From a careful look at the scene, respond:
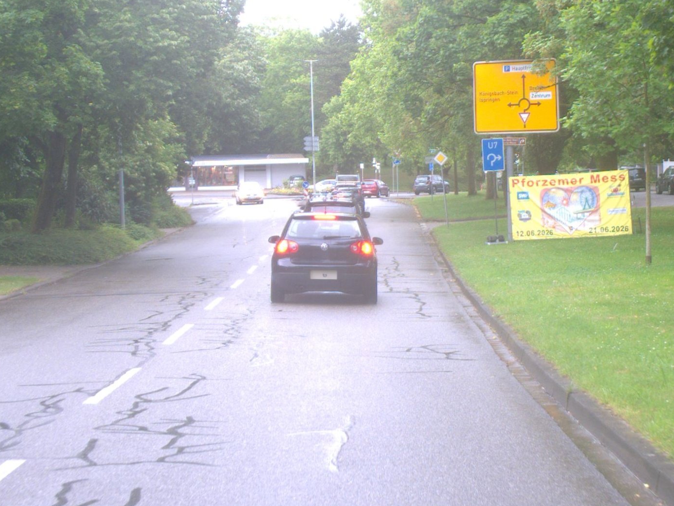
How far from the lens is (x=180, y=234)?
62.3m

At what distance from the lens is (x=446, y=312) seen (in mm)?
24260

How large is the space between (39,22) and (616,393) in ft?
70.1

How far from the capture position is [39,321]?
2330cm

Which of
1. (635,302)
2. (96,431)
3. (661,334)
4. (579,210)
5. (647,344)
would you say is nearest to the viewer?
(96,431)

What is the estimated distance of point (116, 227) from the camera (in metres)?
52.0

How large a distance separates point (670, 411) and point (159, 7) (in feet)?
102

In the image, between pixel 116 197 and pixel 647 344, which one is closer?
pixel 647 344

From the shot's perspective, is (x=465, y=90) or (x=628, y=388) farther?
(x=465, y=90)

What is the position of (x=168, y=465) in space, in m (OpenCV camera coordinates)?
(-1.02, 1.27, 10.04)

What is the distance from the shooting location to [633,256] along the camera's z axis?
1333 inches

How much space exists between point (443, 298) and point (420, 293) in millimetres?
1441

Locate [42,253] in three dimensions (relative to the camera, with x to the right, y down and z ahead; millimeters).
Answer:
(-7597, 16, 43057)

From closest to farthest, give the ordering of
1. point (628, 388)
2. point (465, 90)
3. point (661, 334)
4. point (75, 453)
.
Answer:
point (75, 453) → point (628, 388) → point (661, 334) → point (465, 90)

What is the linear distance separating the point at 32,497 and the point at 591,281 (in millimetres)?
19317

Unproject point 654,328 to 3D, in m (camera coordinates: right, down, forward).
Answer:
(3.42, 0.80, 17.88)

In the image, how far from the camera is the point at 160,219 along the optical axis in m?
63.1

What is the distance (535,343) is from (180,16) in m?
23.6

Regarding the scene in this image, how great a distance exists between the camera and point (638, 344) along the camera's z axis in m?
16.0

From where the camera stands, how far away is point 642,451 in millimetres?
10240

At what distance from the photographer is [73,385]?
14567 mm

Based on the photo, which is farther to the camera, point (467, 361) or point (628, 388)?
point (467, 361)

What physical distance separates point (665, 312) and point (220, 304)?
7.78m
